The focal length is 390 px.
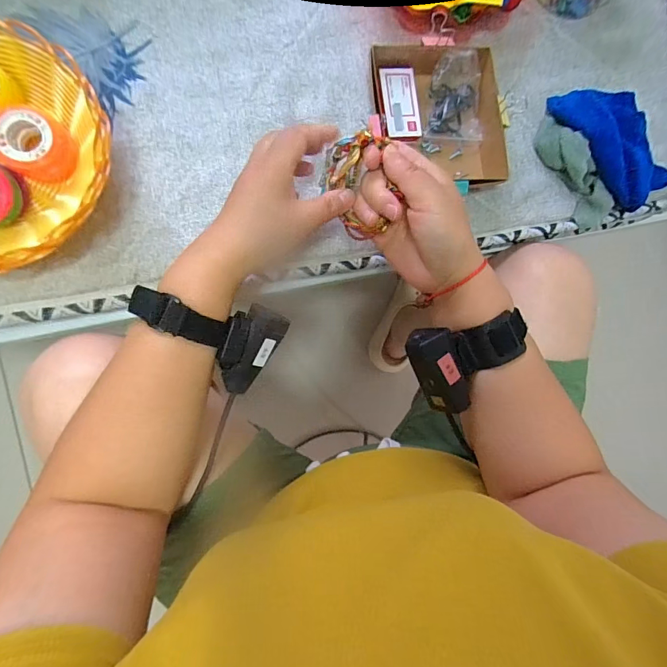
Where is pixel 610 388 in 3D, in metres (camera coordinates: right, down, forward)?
(0.844, 0.169, 1.194)

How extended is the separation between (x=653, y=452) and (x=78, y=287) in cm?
141.4

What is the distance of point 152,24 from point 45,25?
0.095 meters

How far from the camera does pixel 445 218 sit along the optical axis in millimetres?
291

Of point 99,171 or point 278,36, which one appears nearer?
point 99,171

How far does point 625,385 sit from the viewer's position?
3.783 ft

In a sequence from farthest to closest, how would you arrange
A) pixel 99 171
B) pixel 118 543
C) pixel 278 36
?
pixel 278 36
pixel 99 171
pixel 118 543

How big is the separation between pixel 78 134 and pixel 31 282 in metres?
0.139

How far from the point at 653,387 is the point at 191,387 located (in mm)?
1290

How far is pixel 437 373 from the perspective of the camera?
11.97 inches

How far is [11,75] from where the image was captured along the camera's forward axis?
0.326m

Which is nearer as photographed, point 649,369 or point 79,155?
point 79,155

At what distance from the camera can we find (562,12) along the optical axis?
443 mm

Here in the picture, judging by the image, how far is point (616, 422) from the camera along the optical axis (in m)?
1.184

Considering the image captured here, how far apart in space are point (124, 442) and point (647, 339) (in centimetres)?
130.6

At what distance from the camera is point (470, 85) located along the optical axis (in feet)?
1.340

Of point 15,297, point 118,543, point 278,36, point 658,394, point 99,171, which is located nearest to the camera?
point 118,543

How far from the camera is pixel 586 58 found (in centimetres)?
45.1

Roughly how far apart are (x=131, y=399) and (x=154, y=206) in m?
0.204

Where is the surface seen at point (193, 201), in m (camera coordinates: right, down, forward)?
(-0.137, -0.129, 0.383)

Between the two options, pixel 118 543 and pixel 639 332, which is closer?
pixel 118 543

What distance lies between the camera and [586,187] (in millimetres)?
430

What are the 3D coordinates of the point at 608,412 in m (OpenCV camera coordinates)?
(0.845, 0.243, 1.205)
